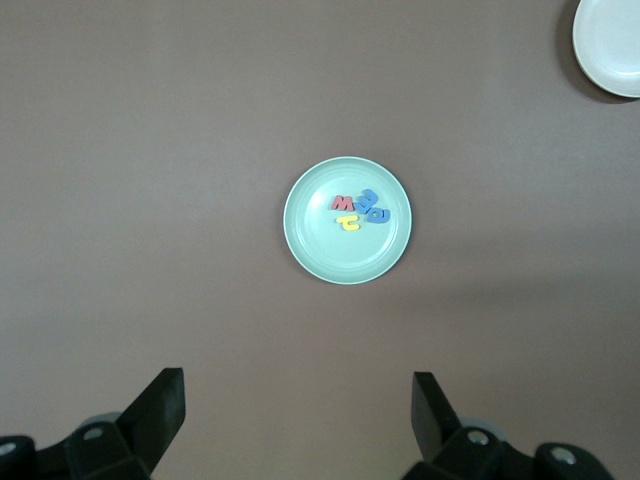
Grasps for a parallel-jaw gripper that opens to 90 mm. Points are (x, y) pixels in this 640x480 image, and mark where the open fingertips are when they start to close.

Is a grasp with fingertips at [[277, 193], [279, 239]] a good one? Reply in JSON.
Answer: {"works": false, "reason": "slips"}

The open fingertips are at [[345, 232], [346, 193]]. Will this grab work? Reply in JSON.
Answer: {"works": true}

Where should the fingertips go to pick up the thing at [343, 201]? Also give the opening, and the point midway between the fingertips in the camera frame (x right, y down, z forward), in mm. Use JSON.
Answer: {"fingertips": [[336, 193], [355, 233]], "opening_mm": 71, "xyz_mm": [37, -49, 627]}

